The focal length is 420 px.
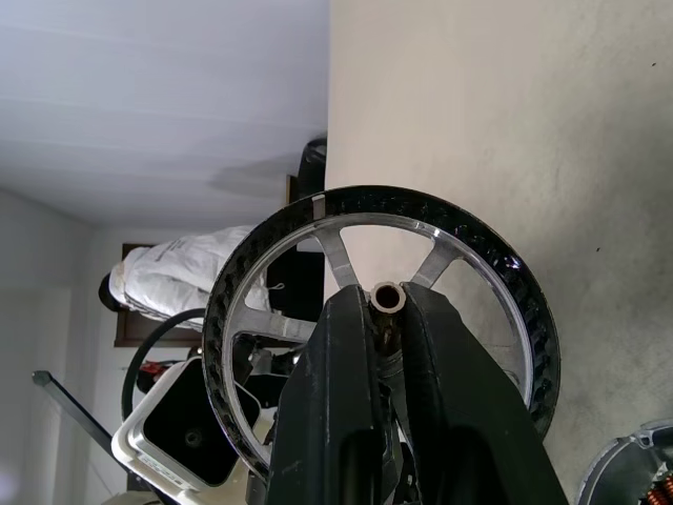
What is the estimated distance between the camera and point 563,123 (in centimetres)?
17.9

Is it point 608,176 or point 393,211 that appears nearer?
point 393,211

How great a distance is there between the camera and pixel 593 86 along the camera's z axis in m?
0.164

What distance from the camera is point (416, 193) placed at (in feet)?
0.345

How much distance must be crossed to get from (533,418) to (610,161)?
0.107m

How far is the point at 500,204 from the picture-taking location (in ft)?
0.723

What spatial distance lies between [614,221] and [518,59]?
109 millimetres

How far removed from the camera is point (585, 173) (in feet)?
0.543

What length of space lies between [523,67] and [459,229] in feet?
0.493

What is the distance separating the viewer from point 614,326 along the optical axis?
0.147m

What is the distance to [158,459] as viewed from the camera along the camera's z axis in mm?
158

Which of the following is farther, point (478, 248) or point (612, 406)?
point (612, 406)

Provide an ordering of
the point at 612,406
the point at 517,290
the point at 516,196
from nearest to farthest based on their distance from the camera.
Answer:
the point at 517,290 → the point at 612,406 → the point at 516,196

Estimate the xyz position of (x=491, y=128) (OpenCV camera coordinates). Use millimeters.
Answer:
(90, -71, 234)

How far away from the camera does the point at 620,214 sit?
148 millimetres

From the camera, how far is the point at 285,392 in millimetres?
67

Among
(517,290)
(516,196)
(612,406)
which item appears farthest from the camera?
(516,196)

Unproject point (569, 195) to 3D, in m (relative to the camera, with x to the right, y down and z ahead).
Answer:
(0.099, -0.025, 0.173)

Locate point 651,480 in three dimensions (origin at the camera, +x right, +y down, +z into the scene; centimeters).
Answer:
(9.6, 6.8, 12.4)

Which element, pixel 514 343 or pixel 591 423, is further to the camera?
pixel 591 423

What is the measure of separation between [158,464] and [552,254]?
183 millimetres

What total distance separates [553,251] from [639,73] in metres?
0.073
